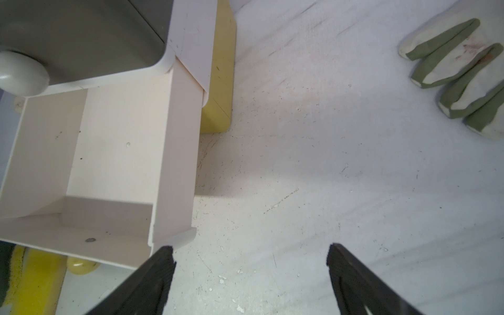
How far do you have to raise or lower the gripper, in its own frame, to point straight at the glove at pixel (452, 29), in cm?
up 11.9
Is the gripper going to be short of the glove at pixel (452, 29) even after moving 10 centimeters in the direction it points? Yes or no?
yes
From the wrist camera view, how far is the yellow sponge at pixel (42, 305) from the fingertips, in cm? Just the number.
40.3
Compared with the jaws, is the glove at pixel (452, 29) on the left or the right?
right
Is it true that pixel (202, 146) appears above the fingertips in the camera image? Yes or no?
yes
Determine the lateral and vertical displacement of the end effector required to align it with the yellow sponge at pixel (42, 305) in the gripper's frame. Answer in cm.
left 32.0; down 23.1
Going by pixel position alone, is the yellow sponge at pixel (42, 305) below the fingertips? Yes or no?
yes
